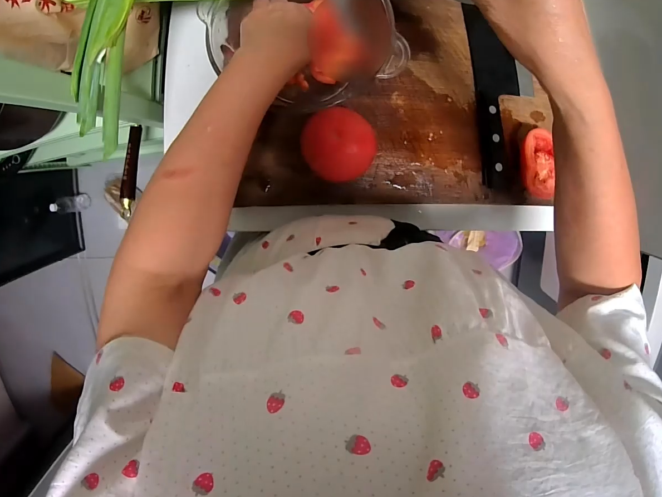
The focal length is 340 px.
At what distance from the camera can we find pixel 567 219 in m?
0.213

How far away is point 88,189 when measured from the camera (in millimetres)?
1183

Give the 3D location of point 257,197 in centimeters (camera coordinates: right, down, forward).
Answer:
(-9.1, -6.4, 41.9)

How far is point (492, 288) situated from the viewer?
22.0 centimetres

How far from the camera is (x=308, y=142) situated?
34.8 centimetres

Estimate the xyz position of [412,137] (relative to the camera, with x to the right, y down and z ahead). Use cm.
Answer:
(10.0, -13.4, 39.5)

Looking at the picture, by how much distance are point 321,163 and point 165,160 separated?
0.169 meters

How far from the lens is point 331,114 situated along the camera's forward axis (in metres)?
0.338

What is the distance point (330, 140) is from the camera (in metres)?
0.338

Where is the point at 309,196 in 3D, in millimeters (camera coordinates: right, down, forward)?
(-26, -63, 417)

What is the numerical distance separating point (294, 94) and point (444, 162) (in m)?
0.198

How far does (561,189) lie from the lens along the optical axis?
0.209 m

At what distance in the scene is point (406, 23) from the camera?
35.7cm

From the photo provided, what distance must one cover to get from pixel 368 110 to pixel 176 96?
0.842ft

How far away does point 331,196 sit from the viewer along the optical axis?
41.7 centimetres

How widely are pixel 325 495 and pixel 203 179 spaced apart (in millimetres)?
200
